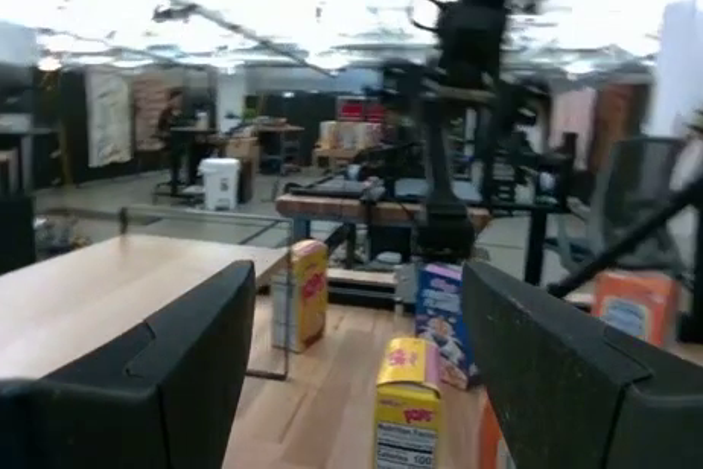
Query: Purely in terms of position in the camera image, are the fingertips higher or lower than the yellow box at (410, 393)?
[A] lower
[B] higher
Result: [B] higher
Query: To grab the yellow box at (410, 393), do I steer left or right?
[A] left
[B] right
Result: [B] right
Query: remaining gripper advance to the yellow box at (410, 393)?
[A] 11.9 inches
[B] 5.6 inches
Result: [B] 5.6 inches
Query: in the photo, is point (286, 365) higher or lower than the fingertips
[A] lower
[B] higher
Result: [A] lower
